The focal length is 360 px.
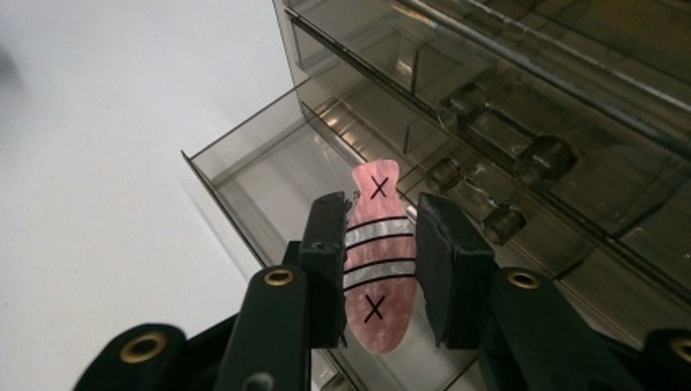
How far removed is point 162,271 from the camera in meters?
0.172

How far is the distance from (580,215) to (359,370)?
99 mm

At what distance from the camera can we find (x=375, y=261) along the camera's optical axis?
0.089 meters

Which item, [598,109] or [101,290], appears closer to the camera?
[598,109]

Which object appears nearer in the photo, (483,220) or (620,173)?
(620,173)

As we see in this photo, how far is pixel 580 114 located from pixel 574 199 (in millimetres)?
26

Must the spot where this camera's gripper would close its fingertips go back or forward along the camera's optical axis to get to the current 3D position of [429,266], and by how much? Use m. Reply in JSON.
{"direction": "back", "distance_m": 0.031}

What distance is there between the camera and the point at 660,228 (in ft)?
0.255

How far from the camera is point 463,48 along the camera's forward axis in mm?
90

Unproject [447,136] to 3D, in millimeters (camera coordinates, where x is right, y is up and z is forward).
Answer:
(34, 20, 117)

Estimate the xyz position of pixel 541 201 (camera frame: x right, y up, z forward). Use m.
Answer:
(0.056, -0.002, 0.100)

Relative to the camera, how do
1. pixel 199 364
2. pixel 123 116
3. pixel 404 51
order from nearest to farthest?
1. pixel 199 364
2. pixel 404 51
3. pixel 123 116

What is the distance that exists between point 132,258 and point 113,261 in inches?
0.41

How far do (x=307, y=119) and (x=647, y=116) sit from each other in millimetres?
164

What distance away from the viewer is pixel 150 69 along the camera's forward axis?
0.820ft

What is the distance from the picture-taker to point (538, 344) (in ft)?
0.168

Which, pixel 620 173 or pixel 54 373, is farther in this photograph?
pixel 54 373

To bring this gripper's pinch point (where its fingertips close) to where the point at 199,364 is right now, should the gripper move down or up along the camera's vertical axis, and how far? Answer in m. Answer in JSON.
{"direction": "down", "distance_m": 0.023}

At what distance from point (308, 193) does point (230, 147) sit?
47 mm

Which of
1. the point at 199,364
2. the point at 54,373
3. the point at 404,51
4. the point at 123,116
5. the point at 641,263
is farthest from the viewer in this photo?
the point at 123,116

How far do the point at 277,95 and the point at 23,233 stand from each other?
0.524 ft

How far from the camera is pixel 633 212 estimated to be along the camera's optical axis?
0.080 m

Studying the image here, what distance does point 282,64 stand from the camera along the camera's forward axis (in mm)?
238

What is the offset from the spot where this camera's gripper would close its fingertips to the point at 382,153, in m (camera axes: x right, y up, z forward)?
(0.011, 0.029, 0.080)

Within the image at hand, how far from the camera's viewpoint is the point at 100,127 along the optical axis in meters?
0.225

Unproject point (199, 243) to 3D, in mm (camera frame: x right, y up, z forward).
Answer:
(-73, -24, 177)

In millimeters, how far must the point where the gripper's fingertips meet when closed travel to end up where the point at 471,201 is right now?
35
